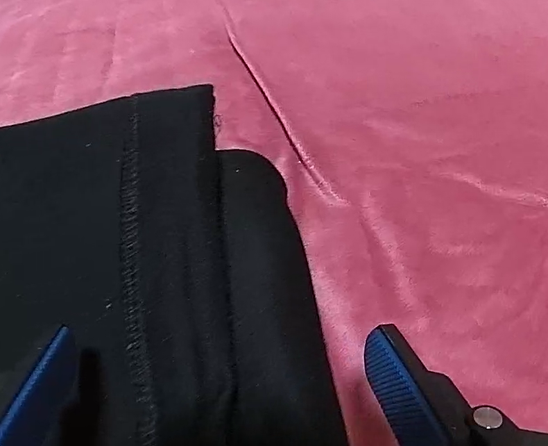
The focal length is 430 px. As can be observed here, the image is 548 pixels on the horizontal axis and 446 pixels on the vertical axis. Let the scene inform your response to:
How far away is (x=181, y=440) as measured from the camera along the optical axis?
129mm

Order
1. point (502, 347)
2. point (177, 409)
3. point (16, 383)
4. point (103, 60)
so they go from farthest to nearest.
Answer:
point (103, 60), point (502, 347), point (177, 409), point (16, 383)

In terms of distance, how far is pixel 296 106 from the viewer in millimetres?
253

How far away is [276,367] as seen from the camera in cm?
14.4

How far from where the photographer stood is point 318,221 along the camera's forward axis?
20.8 cm

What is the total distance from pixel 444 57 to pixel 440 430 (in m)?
0.271

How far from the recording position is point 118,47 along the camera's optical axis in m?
0.312

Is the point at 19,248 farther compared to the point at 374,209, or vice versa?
the point at 374,209

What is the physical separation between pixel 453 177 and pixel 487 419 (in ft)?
0.538

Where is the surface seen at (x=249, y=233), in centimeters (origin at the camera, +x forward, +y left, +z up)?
(17.8, 1.0, -0.5)

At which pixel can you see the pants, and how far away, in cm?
[57,253], 17.0 cm

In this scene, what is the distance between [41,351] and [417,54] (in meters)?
0.292

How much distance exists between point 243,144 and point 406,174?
0.092 metres

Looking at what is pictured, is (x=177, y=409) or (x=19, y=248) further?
(x=19, y=248)

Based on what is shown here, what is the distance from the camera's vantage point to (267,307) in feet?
0.517

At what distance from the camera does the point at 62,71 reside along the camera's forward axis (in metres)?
0.304

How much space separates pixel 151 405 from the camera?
0.439ft

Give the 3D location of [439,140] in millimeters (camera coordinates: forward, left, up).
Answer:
(233, -97, 46)
